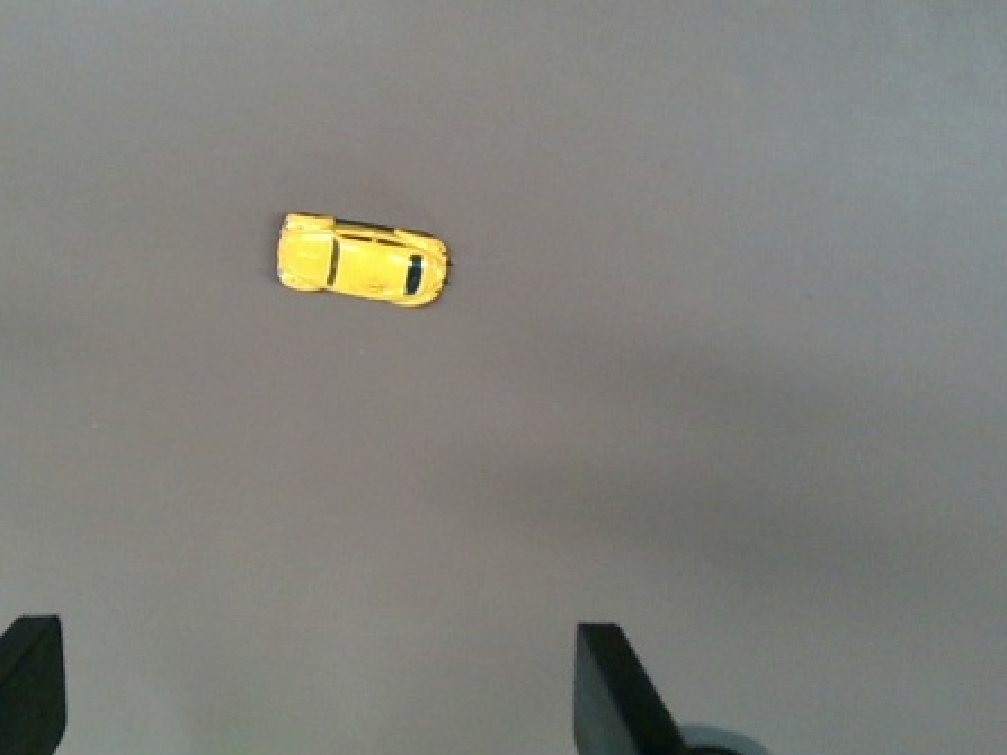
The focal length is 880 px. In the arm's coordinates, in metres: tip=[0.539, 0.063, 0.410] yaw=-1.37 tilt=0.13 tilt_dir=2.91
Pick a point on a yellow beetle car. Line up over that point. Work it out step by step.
Yellow beetle car: at (370, 262)
Where the gripper would land: (393, 277)
Error right in the image ≈ -0.014 m
Error up in the image ≈ 0.009 m
Image right, in the arm's axes = (cos(yaw), sin(yaw)) = (cos(-1.37), sin(-1.37)) = (0.199, -0.980)
Image up, in the arm's axes = (-sin(yaw), cos(yaw)) = (0.980, 0.199)
Move = error right × image right + error up × image up = -0.014 × (0.199, -0.980) + 0.009 × (0.980, 0.199) = (0.006, 0.016) m
Target = tip + move = (0.539, 0.063) + (0.006, 0.016) = (0.545, 0.079) m
Length of the move = √(0.006² + 0.016²) = 0.017 m
Lined up to begin with (within 0.02 m)? 0.017 < 0.02, so yes
